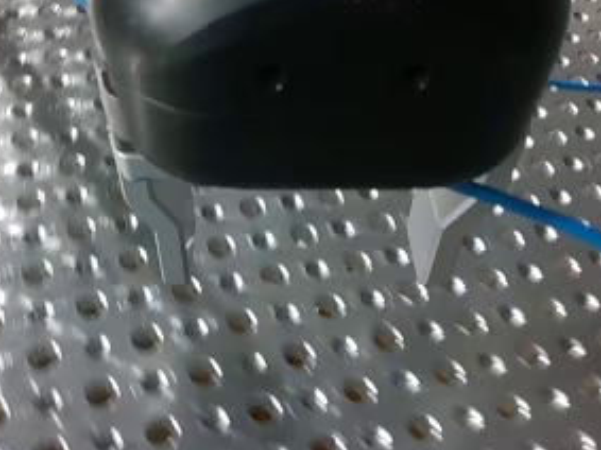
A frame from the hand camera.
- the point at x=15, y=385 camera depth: 17 centimetres
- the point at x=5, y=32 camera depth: 25 centimetres
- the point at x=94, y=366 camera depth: 18 centimetres
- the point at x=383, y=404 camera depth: 19 centimetres
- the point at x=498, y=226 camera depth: 23 centimetres
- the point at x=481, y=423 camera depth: 19 centimetres
